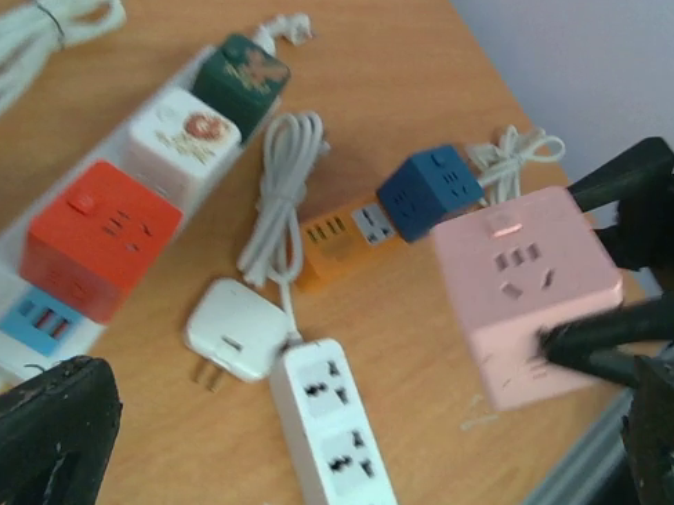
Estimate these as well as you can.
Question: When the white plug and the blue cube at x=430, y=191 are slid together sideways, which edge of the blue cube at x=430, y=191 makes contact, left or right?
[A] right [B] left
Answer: B

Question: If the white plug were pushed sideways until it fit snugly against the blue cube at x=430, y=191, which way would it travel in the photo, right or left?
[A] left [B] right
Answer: B

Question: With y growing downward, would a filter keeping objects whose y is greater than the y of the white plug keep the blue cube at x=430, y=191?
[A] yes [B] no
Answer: B

